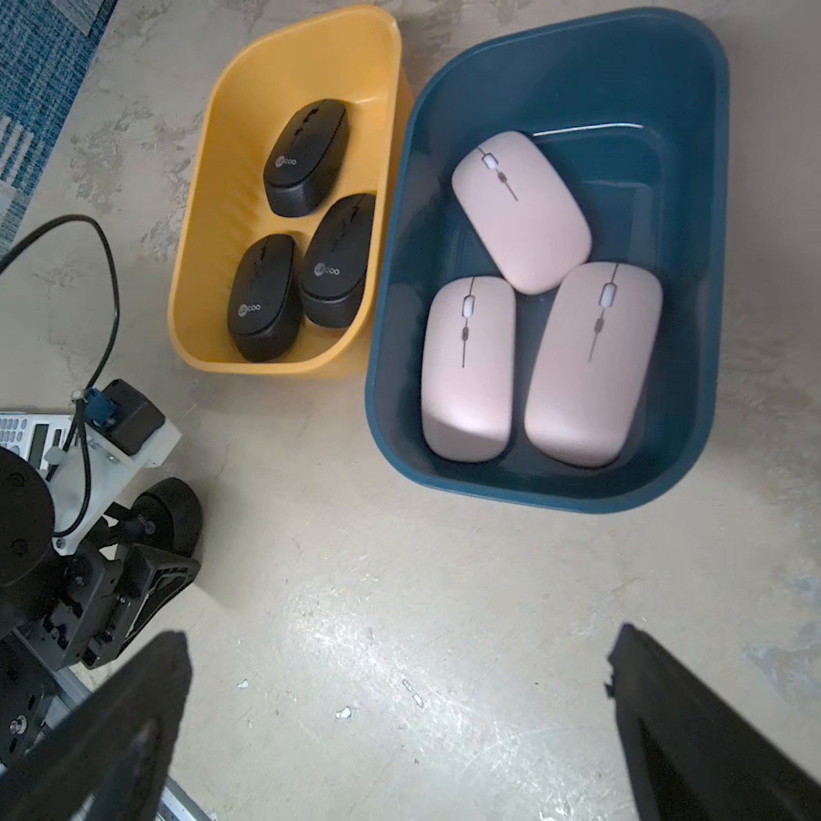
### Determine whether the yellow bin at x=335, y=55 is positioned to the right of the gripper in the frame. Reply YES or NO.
NO

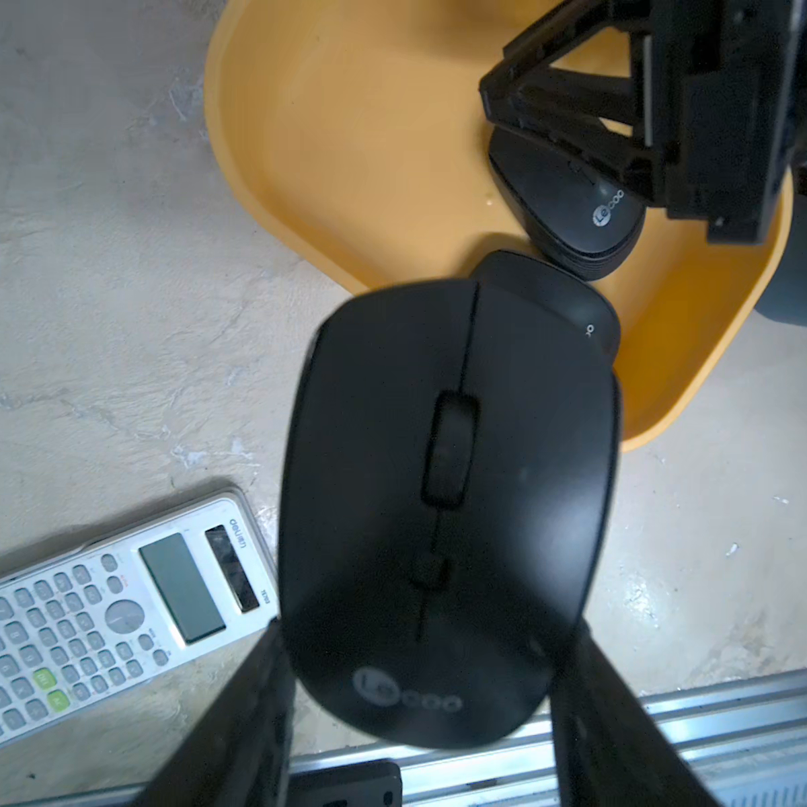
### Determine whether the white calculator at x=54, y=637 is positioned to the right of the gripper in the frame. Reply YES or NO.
NO

